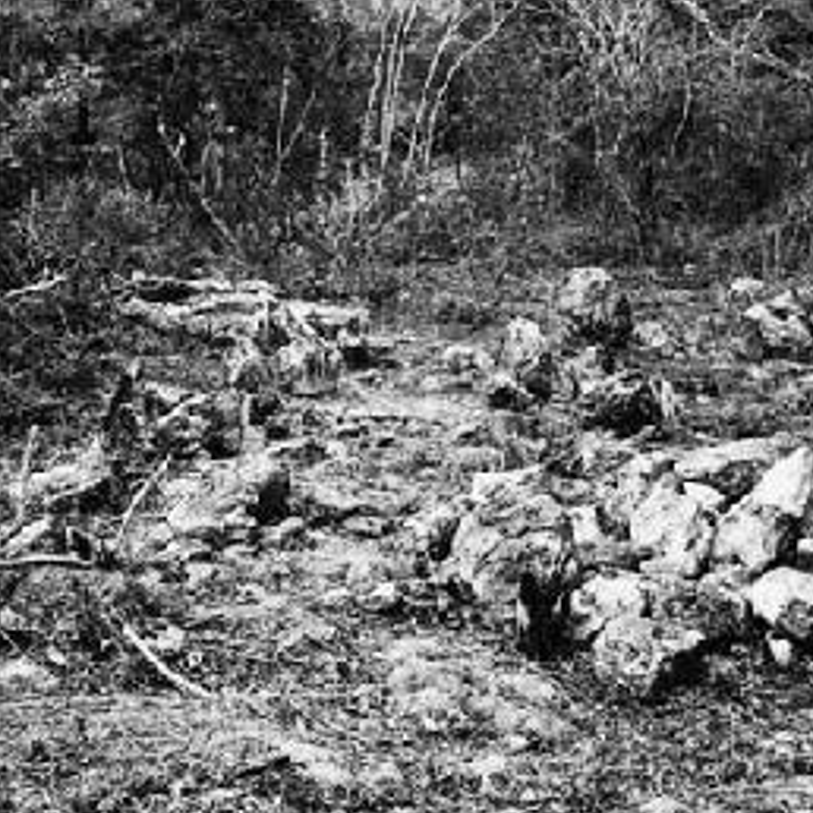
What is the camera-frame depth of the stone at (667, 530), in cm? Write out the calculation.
Edge pixels: (676, 482), (677, 575)
True size across the line of sight: about 30.1 cm
Size in pixels = sqrt((677 - 676)^2 + (575 - 482)^2) = 93 px
Focal length: about 1370 px
Distance = focal length * true size / size in pixels = 1370 * 30.1 / 93 = 443.4 cm
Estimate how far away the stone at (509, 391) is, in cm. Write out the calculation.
Edge pixels: (486, 397), (532, 397)
True size across the line of sight: about 23.8 cm
Size in pixels = 532 - 486 = 46 px
Distance = focal length * true size / size in pixels = 1370 * 23.8 / 46 = 708.8 cm
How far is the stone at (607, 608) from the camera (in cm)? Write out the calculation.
Edge pixels: (570, 619), (647, 582)
True size across the line of sight: about 25.2 cm
Size in pixels = sqrt((647 - 570)^2 + (619 - 582)^2) = 85 px
Distance = focal length * true size / size in pixels = 1370 * 25.2 / 85 = 406.2 cm
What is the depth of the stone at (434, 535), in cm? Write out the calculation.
Edge pixels: (403, 530), (458, 530)
True size across the line of sight: about 19.5 cm
Size in pixels = 458 - 403 = 55 px
Distance = focal length * true size / size in pixels = 1370 * 19.5 / 55 = 485.7 cm
